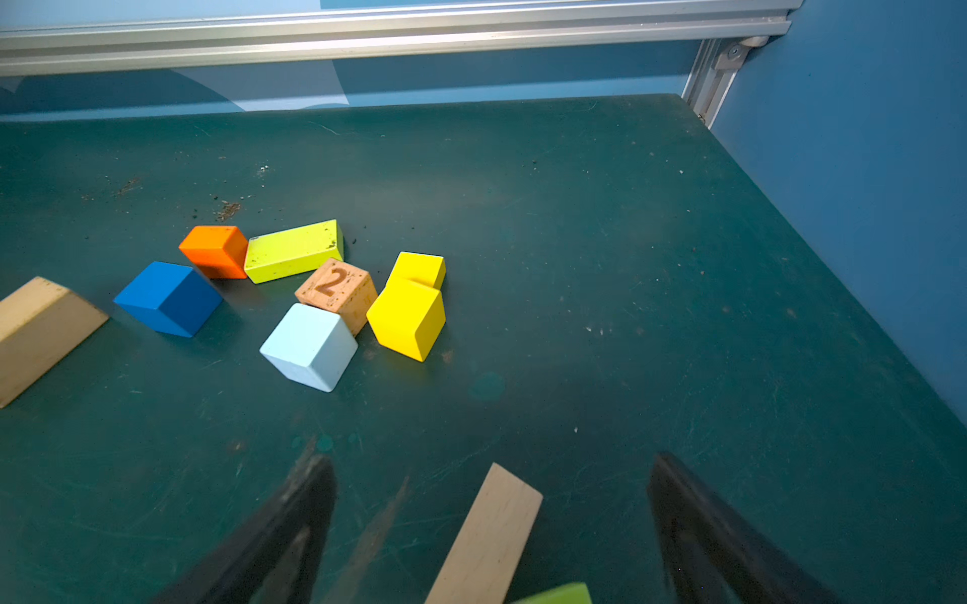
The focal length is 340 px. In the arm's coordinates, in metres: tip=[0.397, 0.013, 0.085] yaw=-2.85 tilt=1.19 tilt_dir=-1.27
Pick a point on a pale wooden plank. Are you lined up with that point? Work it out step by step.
Pale wooden plank: at (486, 534)
Spot straight below the gripper: (486, 521)
Error right in the picture: about 0.000 m
Error up in the picture: about -0.004 m
Picture right, in the arm's axes = (cos(yaw), sin(yaw)) = (cos(-2.85), sin(-2.85)) = (-0.958, -0.287)
Picture up, in the arm's axes = (-sin(yaw), cos(yaw)) = (0.287, -0.958)
Move = error right * picture right + error up * picture up = 0.000 * (-0.958, -0.287) + (-0.004) * (0.287, -0.958) = (-0.001, 0.004) m
New position = tip + move = (0.397, 0.013) + (-0.001, 0.004) = (0.396, 0.017) m
Distance to move = sqrt((-0.001)^2 + 0.004^2) = 0.004 m
Lined up (within 0.02 m)? 0.004 < 0.02, so yes
